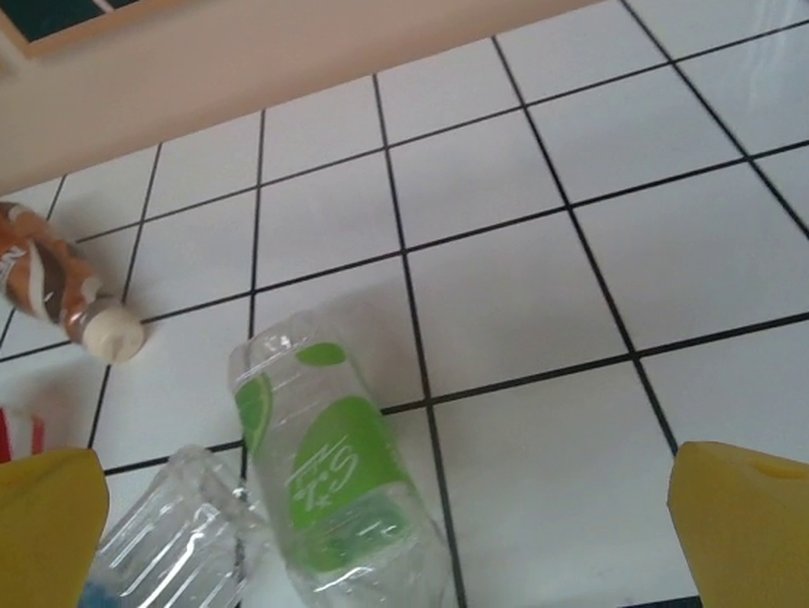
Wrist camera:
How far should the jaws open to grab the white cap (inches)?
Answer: 1.2 inches, roughly.
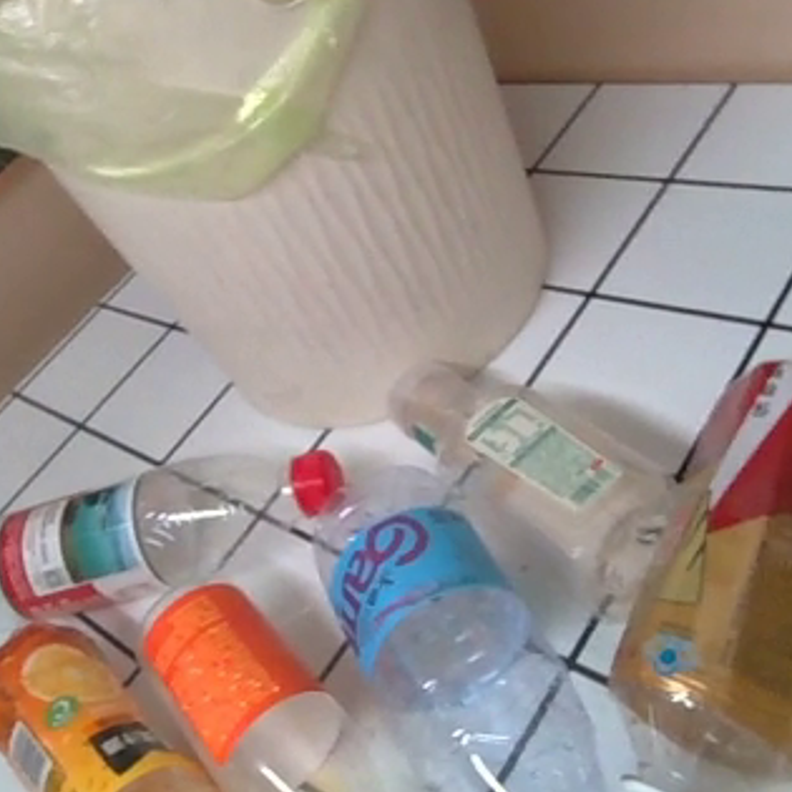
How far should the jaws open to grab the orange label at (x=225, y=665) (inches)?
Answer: 2.0 inches, roughly.
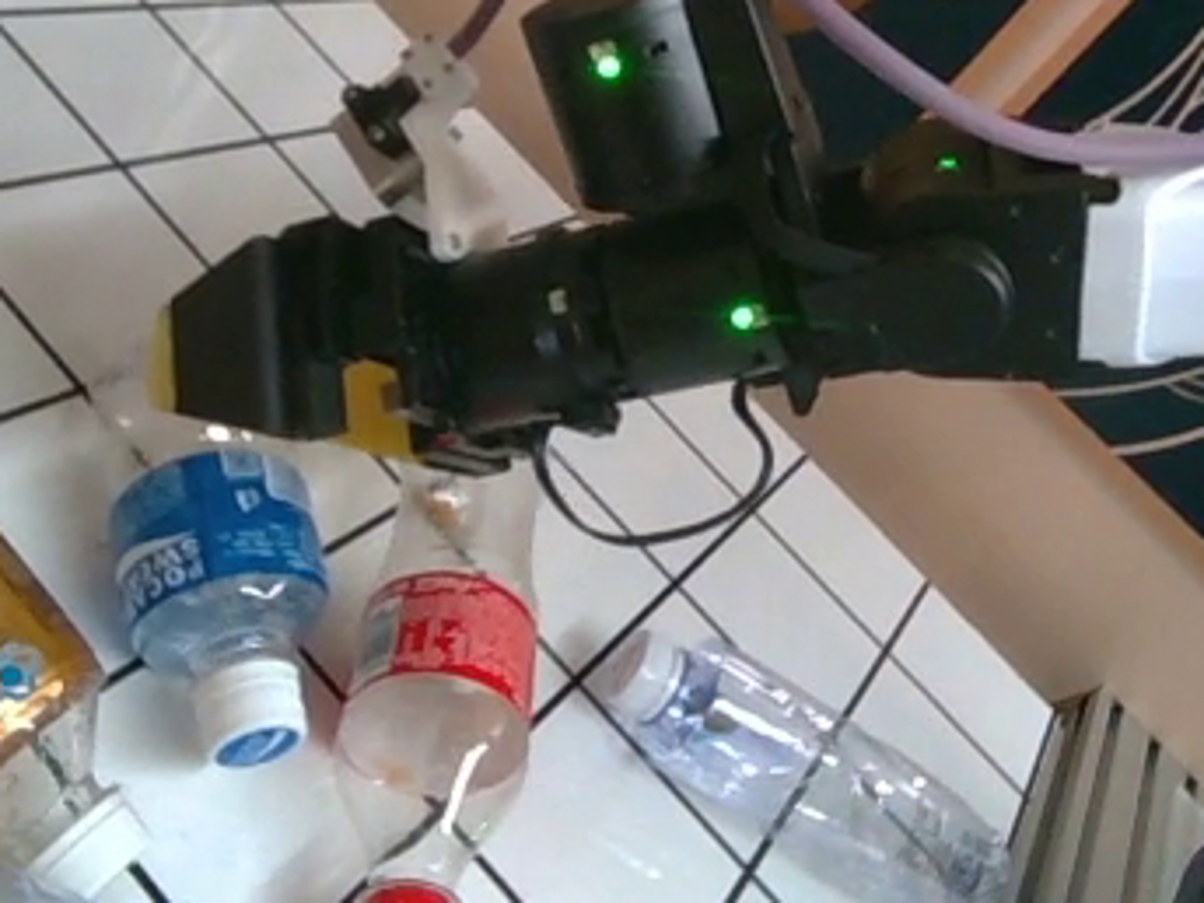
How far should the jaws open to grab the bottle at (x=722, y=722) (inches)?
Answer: 1.9 inches, roughly.
